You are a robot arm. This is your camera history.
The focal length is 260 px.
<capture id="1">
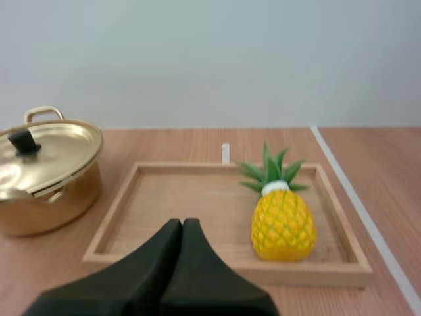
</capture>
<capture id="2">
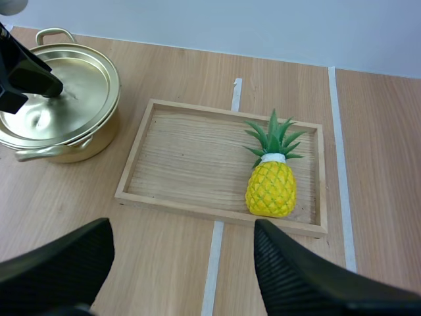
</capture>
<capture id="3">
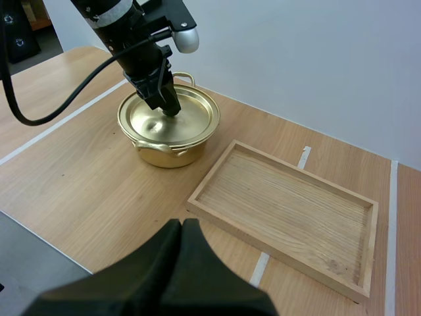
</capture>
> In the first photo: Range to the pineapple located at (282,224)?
Roughly 8.4 in
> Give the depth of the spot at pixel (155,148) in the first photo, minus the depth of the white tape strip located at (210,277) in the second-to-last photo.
5.6 in
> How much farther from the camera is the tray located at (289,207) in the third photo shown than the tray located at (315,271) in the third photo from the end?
7.1 in
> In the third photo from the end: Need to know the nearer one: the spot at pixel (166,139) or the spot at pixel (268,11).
The spot at pixel (268,11)
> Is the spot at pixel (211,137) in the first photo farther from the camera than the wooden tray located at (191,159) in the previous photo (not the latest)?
Yes
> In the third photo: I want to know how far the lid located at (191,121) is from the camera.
Roughly 16.6 in
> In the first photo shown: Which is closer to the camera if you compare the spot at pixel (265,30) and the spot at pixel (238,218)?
The spot at pixel (238,218)
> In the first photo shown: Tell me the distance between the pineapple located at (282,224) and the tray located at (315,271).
Roughly 2.1 in
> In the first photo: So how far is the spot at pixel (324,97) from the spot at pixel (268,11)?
Roughly 6.8 in
